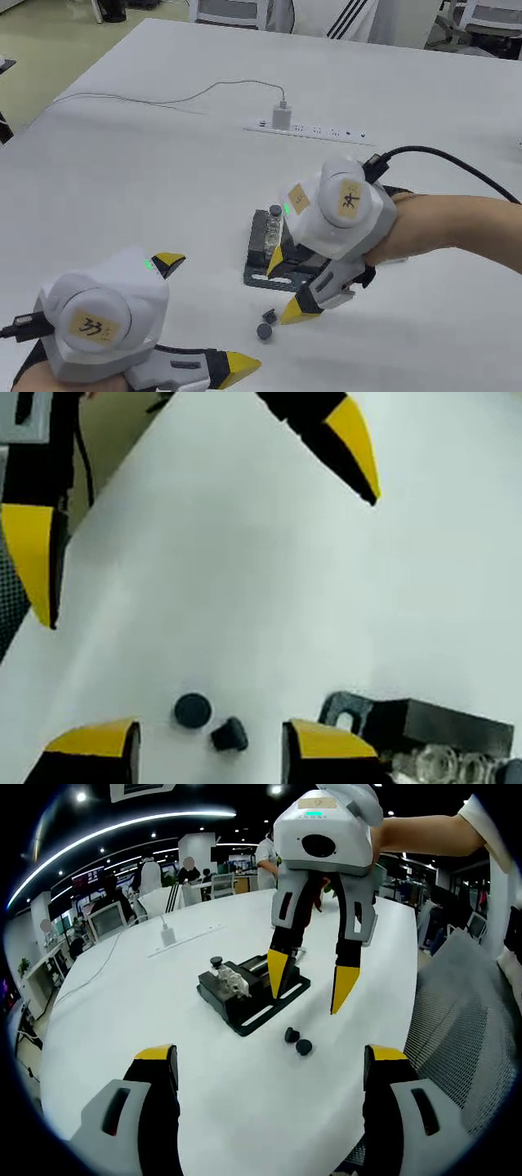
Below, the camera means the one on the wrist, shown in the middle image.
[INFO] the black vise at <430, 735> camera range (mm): 148
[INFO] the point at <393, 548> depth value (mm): 239
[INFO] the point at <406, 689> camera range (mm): 200
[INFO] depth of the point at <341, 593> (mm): 219
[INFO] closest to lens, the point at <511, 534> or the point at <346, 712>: point at <346, 712>
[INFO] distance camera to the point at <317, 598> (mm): 215
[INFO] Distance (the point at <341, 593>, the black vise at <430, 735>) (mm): 102
